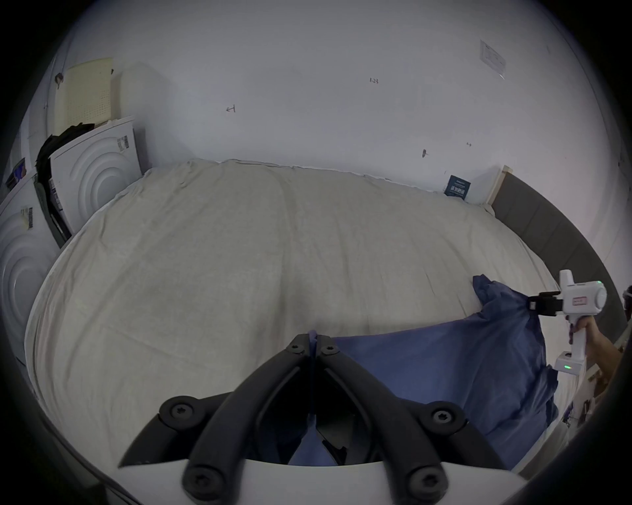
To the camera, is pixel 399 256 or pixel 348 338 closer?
pixel 348 338

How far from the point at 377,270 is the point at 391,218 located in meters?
0.230

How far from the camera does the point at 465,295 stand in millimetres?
312

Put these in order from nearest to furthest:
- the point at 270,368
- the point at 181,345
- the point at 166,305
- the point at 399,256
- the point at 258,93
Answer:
1. the point at 270,368
2. the point at 181,345
3. the point at 166,305
4. the point at 399,256
5. the point at 258,93

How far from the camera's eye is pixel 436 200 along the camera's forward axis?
73.5cm

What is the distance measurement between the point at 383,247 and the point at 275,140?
0.738 meters

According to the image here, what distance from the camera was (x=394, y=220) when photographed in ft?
1.605

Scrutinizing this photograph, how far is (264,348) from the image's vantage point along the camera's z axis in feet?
0.682

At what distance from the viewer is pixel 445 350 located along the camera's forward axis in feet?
0.700

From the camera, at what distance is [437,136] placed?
702 millimetres

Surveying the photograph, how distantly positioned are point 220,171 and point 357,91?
0.680m

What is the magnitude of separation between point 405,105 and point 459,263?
0.754 m

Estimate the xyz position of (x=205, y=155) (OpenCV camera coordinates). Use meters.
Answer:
(-0.592, -0.526, 0.801)

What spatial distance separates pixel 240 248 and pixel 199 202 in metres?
0.246

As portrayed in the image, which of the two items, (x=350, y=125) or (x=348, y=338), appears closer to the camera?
(x=348, y=338)

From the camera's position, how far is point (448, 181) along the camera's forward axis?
858mm

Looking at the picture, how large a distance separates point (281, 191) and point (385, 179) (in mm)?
584

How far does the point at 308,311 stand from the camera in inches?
9.96

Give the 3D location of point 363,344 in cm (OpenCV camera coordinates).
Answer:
(6.0, 11.6, 21.5)

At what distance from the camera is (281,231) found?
378 mm

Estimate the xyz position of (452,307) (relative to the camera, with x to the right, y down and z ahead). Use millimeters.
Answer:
(257, 102, 287)

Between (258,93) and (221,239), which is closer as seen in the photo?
(221,239)

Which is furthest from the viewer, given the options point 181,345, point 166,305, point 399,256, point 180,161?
point 180,161
